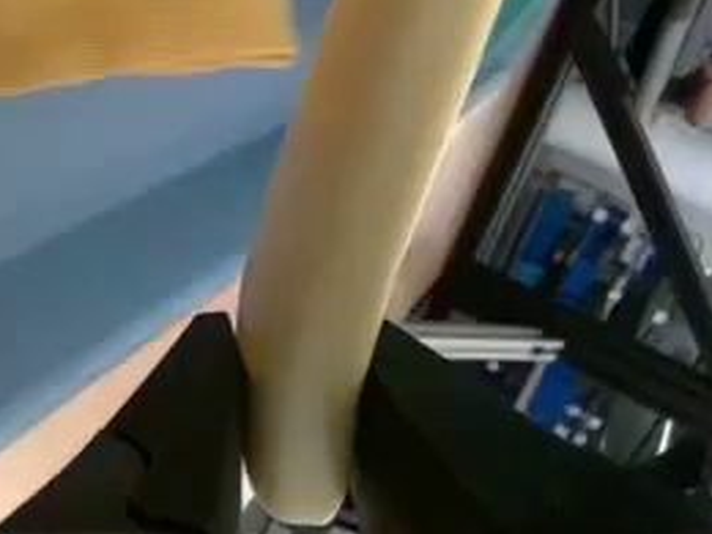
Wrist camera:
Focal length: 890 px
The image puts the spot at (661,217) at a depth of 667 mm.
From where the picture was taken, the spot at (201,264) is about 186 mm away.
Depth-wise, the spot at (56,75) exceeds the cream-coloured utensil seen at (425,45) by 38 mm.
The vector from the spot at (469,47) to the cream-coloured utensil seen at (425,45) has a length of 5 mm.
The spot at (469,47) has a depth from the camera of 83 mm.
